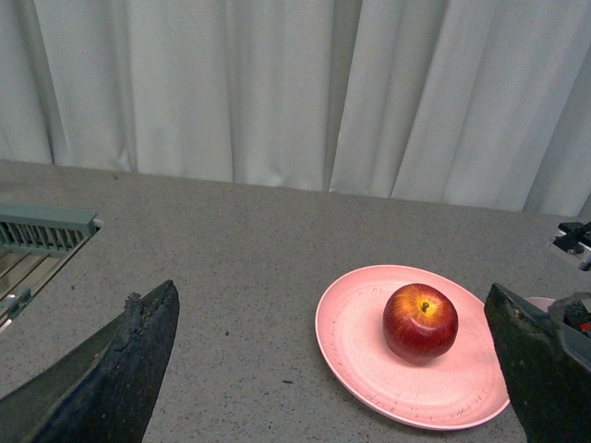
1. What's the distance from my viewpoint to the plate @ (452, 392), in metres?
0.38 m
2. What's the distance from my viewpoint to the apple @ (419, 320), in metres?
0.38 m
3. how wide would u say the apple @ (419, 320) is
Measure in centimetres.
8 cm
